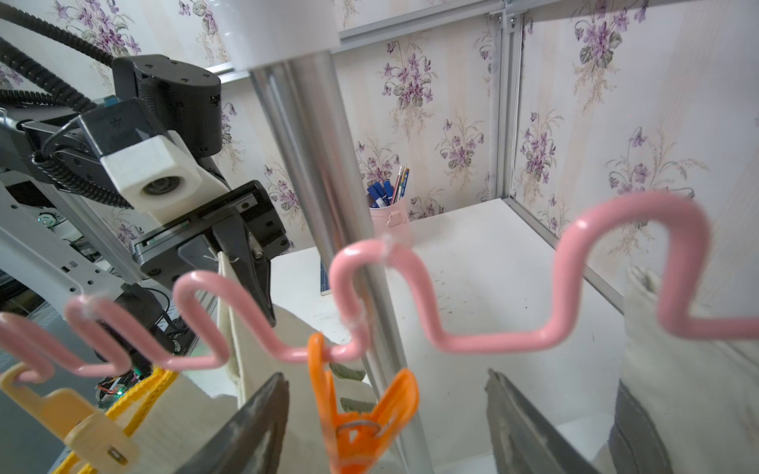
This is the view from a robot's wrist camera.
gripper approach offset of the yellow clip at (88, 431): 1 centimetre
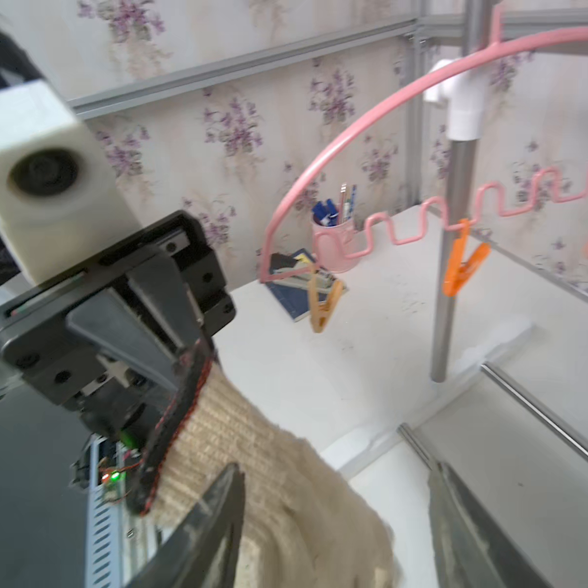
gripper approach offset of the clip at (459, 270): 24 centimetres
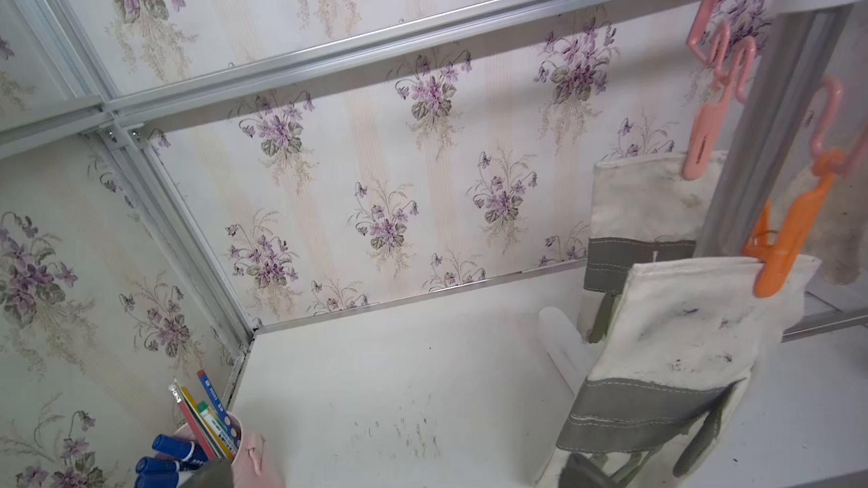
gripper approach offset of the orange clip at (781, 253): 11 centimetres
